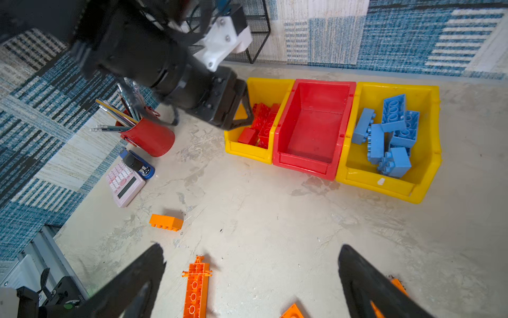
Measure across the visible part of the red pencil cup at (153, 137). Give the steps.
True span ≈ 11.0 cm
Edges: (134, 126), (170, 148)
Span in pixels = √((170 − 134)² + (148 − 126)²) = 42 px
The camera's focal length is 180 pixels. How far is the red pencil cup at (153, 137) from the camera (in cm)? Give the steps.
Depth = focal length × true span ÷ span in pixels = 180 × 11.0 ÷ 42 = 47.1 cm
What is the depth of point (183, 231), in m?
0.396
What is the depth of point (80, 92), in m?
0.521
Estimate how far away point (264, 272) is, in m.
0.315
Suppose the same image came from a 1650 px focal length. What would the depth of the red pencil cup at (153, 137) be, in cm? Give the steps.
Depth = focal length × true span ÷ span in pixels = 1650 × 11.0 ÷ 42 = 432.1 cm
